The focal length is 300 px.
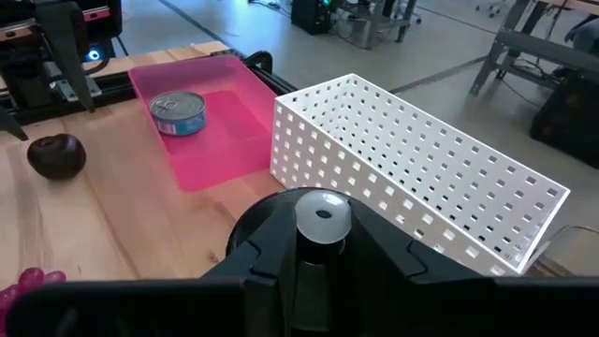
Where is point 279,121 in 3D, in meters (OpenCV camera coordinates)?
(-0.022, -0.054, 0.366)

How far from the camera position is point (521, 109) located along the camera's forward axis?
262.4 centimetres

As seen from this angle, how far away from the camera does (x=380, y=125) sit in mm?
429

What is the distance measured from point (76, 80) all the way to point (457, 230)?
1.033ft

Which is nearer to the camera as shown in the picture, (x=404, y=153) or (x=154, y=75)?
(x=404, y=153)

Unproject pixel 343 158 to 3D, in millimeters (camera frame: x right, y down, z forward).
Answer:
(46, -8, 305)

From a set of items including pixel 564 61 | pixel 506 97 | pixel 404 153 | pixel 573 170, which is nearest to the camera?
pixel 404 153

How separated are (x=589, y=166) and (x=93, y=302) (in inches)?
114.11

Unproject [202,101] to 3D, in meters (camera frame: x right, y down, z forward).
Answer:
(-0.156, -0.106, 0.499)

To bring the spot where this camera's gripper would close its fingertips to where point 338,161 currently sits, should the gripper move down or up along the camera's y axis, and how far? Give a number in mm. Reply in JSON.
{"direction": "up", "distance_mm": 23}

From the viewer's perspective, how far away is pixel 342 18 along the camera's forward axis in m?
3.45

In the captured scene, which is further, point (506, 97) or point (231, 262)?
point (506, 97)

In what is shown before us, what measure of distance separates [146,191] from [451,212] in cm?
39.3

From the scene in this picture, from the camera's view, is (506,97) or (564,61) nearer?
(564,61)

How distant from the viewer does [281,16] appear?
3.81 m

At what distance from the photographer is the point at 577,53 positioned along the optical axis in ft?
7.29

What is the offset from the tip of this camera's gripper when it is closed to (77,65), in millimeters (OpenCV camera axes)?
(-179, -96, 122)

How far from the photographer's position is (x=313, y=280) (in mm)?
94

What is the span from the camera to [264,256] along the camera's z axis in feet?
0.22

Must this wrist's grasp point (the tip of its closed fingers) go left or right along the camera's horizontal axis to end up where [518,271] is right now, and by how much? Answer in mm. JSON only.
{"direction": "right", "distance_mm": 145}

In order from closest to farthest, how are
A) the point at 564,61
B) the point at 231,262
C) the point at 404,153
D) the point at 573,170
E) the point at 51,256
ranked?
the point at 231,262 → the point at 51,256 → the point at 404,153 → the point at 573,170 → the point at 564,61

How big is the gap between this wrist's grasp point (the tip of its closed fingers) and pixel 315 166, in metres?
0.24

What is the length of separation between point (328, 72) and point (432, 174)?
2.52m

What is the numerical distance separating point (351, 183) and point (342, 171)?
0.02 m

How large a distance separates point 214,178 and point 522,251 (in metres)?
0.33

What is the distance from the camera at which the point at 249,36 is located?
3.22 meters

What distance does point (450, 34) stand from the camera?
402.3 cm
